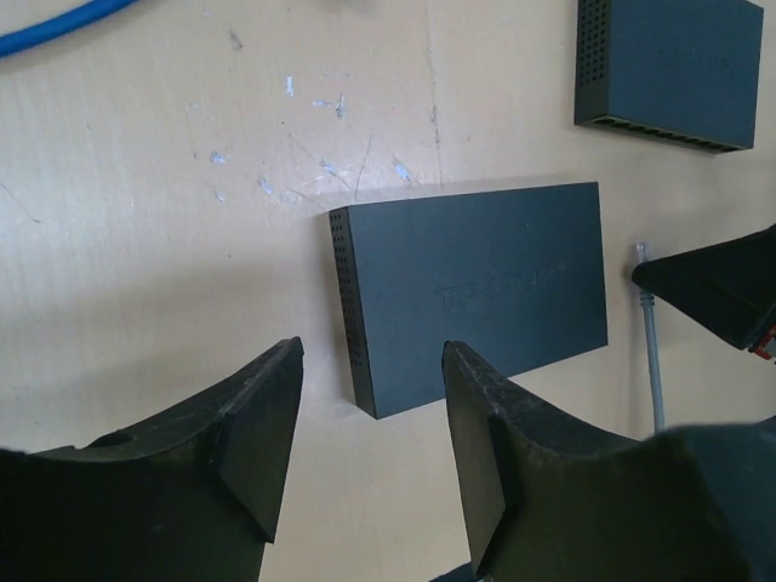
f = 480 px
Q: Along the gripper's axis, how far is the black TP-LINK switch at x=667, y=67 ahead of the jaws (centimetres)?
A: Around 21.2 cm
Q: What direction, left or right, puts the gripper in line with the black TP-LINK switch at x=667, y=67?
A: Right
